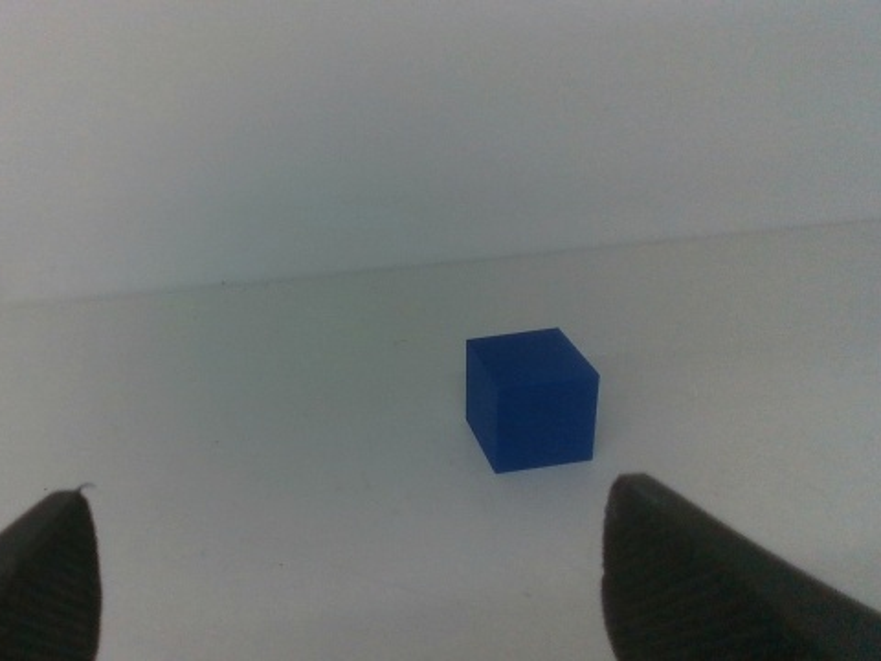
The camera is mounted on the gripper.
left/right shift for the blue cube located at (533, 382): 0.094 m to the right
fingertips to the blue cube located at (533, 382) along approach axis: 0.250 m
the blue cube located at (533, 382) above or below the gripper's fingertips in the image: above
